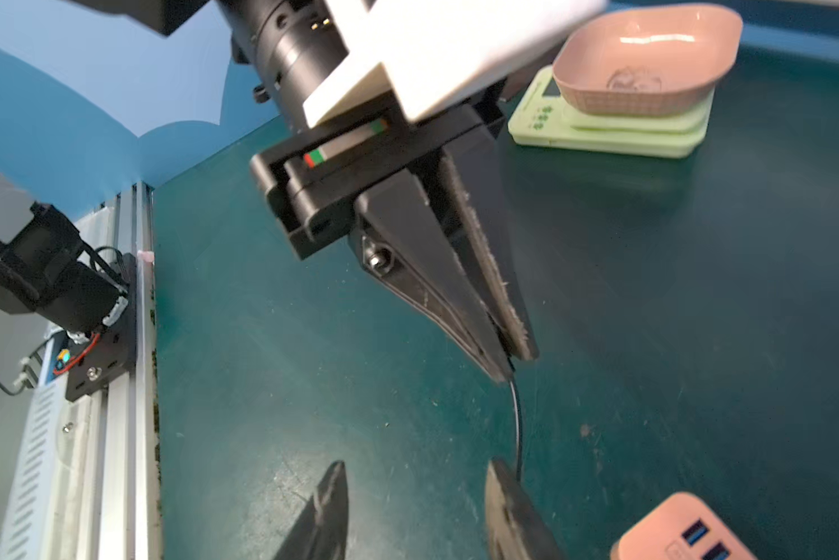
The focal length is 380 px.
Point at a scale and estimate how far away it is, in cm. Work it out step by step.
Position in the image: (545, 121)
Endpoints: (519, 102), (706, 131)
Size in pixels = sqrt((706 - 519)^2 + (131 - 102)^2) = 189 px
Physical size ≈ 19.4 cm
Depth = focal length * physical size / size in pixels = 380 * 19.4 / 189 = 39.0 cm
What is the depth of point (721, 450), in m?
0.219
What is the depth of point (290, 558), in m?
0.072
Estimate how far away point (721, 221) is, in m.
0.311
